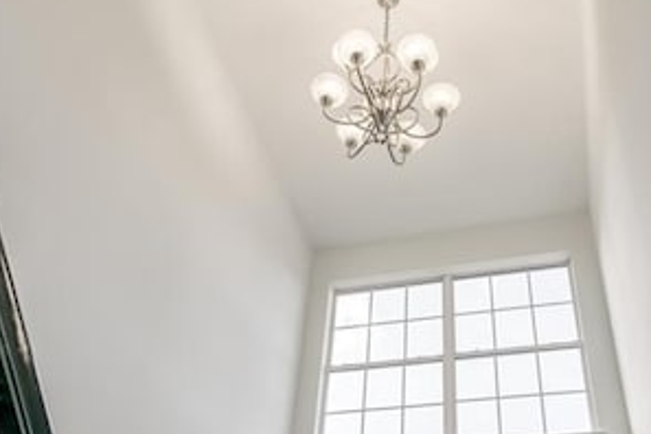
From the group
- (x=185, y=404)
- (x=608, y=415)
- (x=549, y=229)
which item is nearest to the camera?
(x=185, y=404)

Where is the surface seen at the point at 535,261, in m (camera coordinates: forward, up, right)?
(5.95, -0.34, 1.56)

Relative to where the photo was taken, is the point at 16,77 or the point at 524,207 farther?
the point at 524,207

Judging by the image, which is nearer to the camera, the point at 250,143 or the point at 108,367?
the point at 108,367

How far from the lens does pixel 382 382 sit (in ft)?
18.7

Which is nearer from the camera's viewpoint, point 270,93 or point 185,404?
point 185,404

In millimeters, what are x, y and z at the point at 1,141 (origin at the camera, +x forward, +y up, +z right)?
(2905, 256, -1130)

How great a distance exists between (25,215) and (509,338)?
3.67m

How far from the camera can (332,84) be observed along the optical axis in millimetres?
4250

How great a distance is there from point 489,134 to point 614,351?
168 cm

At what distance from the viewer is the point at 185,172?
4.49 m

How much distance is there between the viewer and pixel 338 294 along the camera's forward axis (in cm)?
640

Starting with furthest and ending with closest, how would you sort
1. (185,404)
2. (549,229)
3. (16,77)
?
(549,229) > (185,404) > (16,77)

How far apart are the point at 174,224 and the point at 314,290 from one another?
2.30 meters

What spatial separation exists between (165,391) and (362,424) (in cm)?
206

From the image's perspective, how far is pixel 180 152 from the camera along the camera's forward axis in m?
4.48

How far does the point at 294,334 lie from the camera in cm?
590

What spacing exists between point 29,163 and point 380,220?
3.59 metres

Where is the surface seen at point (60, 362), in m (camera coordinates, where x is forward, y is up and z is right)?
(2.99, -0.54, -0.98)

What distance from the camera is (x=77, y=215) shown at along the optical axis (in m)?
3.32

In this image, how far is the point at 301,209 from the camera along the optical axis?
6.29m

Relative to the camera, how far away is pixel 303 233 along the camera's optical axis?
6454mm

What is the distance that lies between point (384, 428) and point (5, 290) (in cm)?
460
